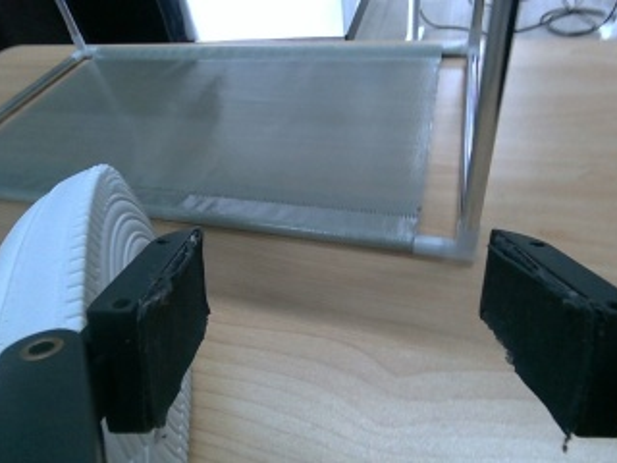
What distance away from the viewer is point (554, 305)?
67 mm

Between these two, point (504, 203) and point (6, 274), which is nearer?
point (6, 274)

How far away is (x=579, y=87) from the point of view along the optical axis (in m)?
0.348

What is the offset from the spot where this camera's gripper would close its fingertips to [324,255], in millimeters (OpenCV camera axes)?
(2, 9, 150)

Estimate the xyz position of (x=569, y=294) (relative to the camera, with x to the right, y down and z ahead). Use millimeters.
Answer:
(41, 10, 65)

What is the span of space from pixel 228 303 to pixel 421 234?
0.125 m

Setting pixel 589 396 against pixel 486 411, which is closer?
pixel 589 396

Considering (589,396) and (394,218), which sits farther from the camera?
(394,218)

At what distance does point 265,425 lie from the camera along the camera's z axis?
0.198 m

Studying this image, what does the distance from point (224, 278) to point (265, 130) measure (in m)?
0.155

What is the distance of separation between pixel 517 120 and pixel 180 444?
319 millimetres

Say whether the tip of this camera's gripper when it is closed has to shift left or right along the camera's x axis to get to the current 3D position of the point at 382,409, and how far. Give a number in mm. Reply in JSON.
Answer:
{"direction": "right", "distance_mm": 26}

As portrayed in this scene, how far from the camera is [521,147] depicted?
0.306 m

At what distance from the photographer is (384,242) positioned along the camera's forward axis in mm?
256

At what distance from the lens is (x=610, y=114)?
1.045 feet

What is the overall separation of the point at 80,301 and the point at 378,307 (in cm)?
15.2

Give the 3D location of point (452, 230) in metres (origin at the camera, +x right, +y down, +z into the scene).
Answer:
(0.090, -0.001, 0.262)

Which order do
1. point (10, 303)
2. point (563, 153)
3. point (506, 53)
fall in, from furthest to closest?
point (563, 153), point (506, 53), point (10, 303)

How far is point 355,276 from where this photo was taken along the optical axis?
0.813 feet

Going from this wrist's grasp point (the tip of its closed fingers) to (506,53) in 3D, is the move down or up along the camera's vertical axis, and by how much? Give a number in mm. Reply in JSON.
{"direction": "up", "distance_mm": 75}

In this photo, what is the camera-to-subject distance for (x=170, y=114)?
0.401m

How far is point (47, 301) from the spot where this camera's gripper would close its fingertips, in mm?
93

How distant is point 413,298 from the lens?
23.3 centimetres

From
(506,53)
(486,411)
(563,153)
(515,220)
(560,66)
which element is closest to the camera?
(506,53)

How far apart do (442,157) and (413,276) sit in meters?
0.112

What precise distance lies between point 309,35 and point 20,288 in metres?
1.895

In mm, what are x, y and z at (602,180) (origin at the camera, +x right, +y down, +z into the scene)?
(193, -34, 274)
